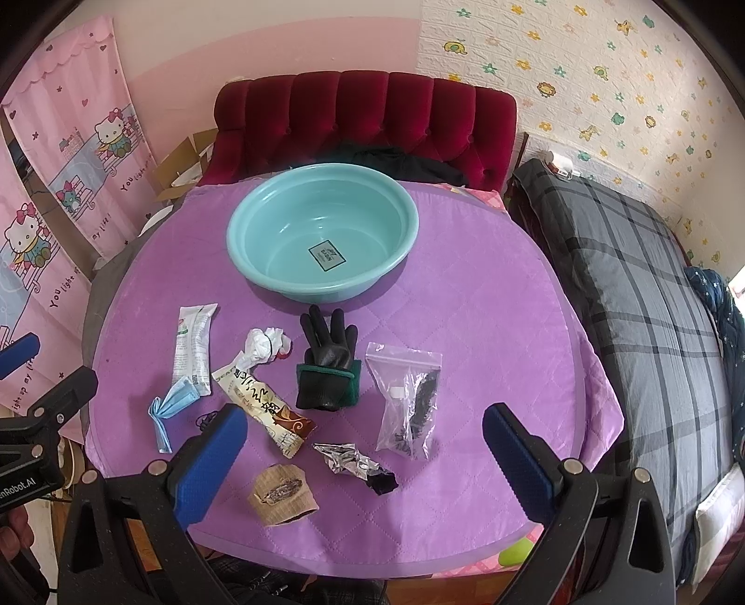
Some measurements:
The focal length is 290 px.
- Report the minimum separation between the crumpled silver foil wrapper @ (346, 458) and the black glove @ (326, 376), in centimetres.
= 3.9
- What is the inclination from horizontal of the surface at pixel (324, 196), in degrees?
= 62
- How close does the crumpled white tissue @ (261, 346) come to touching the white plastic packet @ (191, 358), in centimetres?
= 5.0
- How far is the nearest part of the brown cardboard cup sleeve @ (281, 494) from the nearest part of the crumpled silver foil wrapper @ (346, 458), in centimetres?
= 2.9
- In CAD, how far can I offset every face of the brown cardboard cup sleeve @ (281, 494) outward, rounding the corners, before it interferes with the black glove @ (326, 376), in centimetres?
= 7.0
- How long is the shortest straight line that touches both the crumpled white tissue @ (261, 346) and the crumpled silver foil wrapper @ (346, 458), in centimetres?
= 12.0
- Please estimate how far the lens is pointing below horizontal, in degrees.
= 59
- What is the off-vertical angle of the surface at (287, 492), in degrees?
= 59
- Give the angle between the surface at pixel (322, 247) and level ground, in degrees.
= 1
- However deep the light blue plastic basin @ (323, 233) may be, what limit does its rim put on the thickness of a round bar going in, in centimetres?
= 25.7
